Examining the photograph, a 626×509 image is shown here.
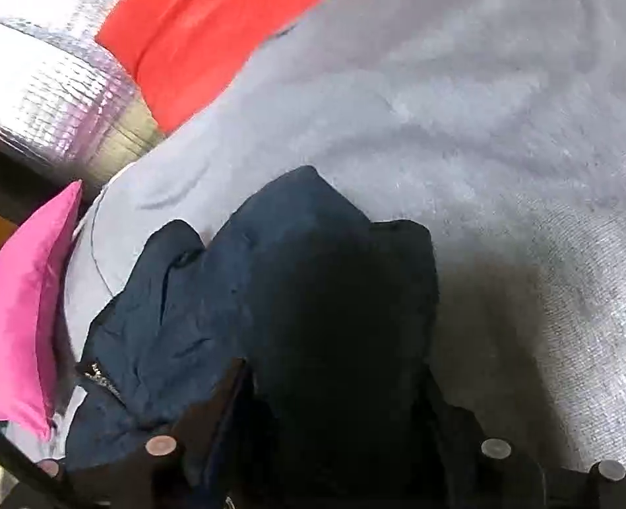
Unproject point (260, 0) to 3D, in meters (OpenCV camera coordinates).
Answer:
(-0.081, -0.383, 0.524)

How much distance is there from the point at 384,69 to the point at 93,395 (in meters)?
0.35

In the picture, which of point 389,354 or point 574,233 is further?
point 574,233

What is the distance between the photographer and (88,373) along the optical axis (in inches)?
11.45

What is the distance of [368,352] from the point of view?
0.349 ft

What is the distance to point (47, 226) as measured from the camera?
0.54 metres

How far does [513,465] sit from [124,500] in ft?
0.26

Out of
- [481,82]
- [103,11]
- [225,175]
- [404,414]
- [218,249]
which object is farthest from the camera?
[103,11]

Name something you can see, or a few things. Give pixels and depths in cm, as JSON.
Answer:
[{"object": "grey cover", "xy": [613, 129], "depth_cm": 13.0}]

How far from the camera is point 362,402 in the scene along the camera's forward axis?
100 millimetres

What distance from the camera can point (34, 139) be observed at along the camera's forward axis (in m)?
0.82

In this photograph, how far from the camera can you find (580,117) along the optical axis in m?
0.14

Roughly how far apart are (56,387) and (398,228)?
609mm

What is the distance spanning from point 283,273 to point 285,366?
2.8 centimetres

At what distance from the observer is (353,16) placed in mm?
365

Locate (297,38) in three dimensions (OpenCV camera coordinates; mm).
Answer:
(-20, -261, 442)

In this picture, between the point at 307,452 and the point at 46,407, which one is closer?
the point at 307,452

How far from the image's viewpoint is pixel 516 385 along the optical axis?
0.404 feet
